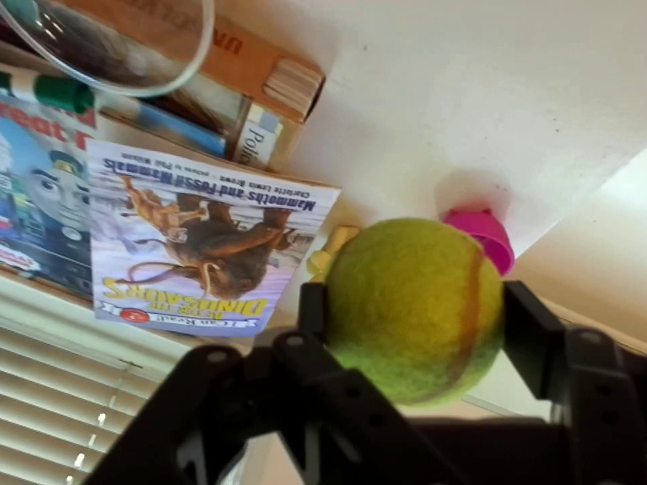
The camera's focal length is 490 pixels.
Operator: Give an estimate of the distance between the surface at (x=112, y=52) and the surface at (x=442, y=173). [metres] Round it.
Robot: 0.22
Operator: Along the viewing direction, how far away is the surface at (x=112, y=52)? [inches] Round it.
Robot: 10
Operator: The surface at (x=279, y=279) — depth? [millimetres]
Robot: 411
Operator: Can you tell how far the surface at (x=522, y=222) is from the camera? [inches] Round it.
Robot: 15
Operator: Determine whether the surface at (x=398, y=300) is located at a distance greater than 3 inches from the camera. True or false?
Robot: true
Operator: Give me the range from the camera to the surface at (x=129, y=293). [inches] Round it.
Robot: 16
